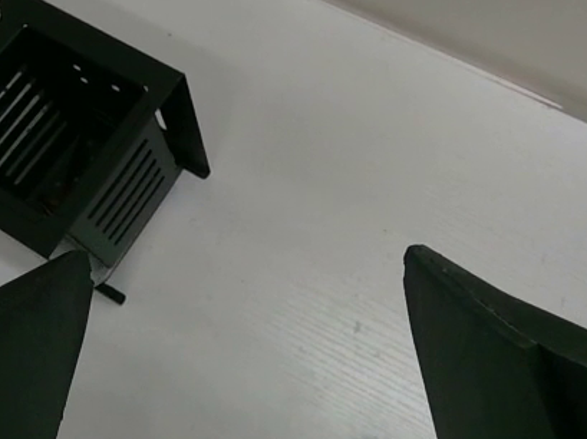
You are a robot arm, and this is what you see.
- Camera distance of point 7,241?
(A) 170.5 centimetres
(B) 79.5 centimetres
(C) 365.6 centimetres
(D) 37.1 centimetres
- (D)
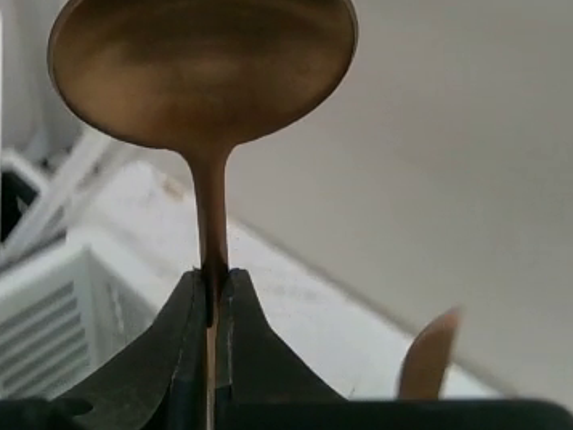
- Camera distance of point 557,395?
(A) 312.9 centimetres
(B) 157.5 centimetres
(C) 79.2 centimetres
(D) 39.9 centimetres
- (D)
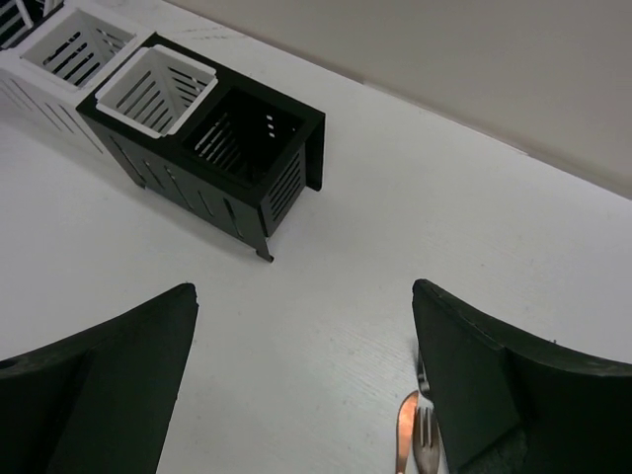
- Camera distance of point 477,277?
(A) 19.5 centimetres
(B) 28.4 centimetres
(C) 60.4 centimetres
(D) 41.5 centimetres
- (D)
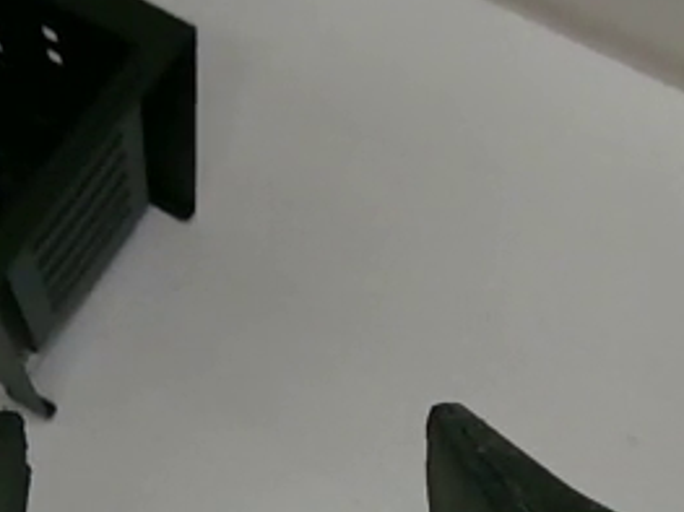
- Camera distance of point 120,193?
(A) 50.6 centimetres
(B) 36.0 centimetres
(C) 100.3 centimetres
(D) 71.3 centimetres
- (B)
